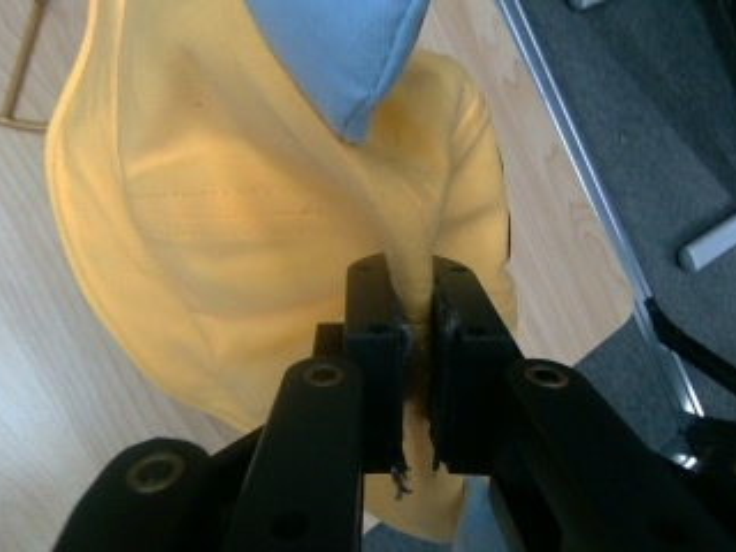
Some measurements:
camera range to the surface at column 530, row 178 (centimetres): 42.5
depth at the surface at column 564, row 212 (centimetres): 43.6
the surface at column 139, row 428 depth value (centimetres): 30.1
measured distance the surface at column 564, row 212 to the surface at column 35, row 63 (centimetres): 40.4
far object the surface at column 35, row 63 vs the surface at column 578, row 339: surface at column 578, row 339
